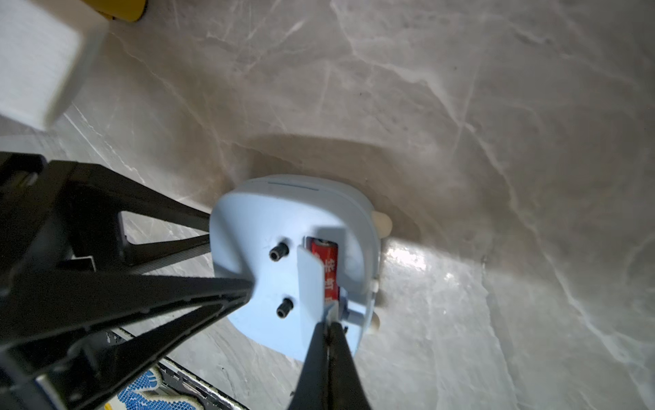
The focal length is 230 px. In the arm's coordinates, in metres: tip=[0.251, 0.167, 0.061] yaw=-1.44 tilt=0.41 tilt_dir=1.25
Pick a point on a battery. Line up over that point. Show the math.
Battery: at (324, 249)
Spot straight below the gripper: (338, 313)
Offset right in the image ≈ -0.006 m
Offset up in the image ≈ 0.030 m
Image right, in the arm's axes = (cos(yaw), sin(yaw)) = (cos(-1.44), sin(-1.44)) = (0.130, -0.991)
Image up, in the arm's axes = (-sin(yaw), cos(yaw)) = (0.991, 0.130)
Move = offset right * image right + offset up * image up = -0.006 * (0.130, -0.991) + 0.030 * (0.991, 0.130) = (0.029, 0.010) m
Target = tip + move = (0.251, 0.167) + (0.029, 0.010) = (0.280, 0.177) m
Distance to move = sqrt(0.029^2 + 0.010^2) = 0.031 m
Lined up already (within 0.02 m)? 0.031 >= 0.02, so no
